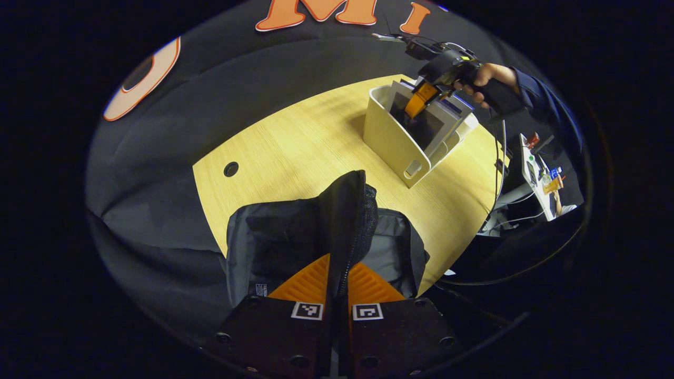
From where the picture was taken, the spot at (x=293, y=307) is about 0.062 m away.
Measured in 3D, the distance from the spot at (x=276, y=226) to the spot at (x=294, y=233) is 0.041 m.
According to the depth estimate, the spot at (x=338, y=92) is 0.586 m from the camera.
